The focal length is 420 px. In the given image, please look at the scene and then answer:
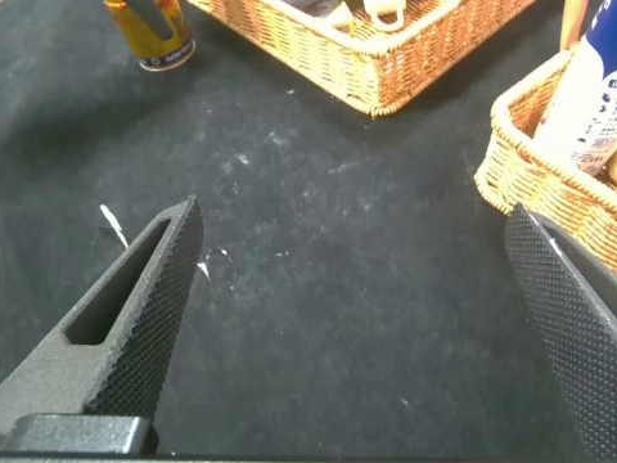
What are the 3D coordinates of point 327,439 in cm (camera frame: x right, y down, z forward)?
(1.1, 11.9, 23.7)

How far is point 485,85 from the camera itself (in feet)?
1.208

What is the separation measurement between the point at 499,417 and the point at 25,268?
360 millimetres

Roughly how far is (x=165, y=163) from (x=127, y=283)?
0.307 meters

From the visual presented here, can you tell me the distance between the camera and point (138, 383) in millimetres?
84

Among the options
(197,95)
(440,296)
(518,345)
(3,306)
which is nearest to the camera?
(518,345)

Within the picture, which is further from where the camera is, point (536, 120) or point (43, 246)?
point (43, 246)

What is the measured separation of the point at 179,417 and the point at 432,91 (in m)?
0.329

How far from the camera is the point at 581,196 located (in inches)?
9.03

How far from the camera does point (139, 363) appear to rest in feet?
0.278

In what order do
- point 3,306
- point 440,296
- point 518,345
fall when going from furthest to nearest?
1. point 3,306
2. point 440,296
3. point 518,345

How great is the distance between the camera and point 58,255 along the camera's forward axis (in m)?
0.341

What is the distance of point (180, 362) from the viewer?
0.277 meters

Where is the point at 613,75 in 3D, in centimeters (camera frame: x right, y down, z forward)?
(15.9, -8.1, 21.1)

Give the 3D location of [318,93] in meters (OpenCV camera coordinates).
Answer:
(0.010, -0.132, 0.399)

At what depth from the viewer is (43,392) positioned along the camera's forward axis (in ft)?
0.231

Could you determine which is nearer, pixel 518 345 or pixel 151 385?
pixel 151 385

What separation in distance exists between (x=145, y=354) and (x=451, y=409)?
7.93 inches

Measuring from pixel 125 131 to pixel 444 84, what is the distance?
306 millimetres

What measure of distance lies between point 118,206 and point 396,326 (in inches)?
9.88

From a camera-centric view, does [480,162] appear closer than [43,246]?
Yes

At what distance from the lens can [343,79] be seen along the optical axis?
1.202ft

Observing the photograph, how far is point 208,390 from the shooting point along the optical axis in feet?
0.867
